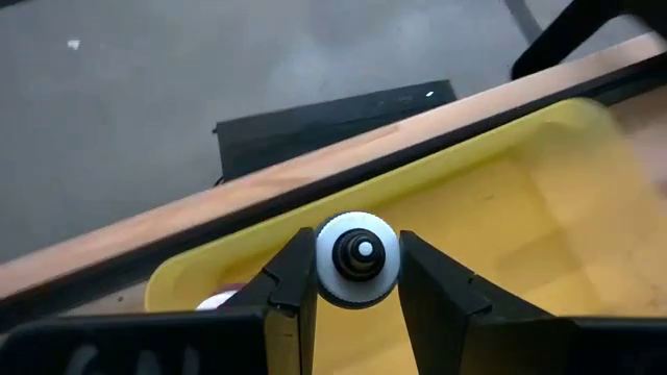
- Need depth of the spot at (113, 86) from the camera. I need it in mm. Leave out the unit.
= 1168
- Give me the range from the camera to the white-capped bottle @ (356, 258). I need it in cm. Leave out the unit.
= 9.8
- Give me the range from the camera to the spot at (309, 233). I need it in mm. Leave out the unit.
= 102
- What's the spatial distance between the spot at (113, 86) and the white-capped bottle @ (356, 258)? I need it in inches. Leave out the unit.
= 54.4
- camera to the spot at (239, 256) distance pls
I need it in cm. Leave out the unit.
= 20.8
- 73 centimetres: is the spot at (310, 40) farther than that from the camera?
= yes
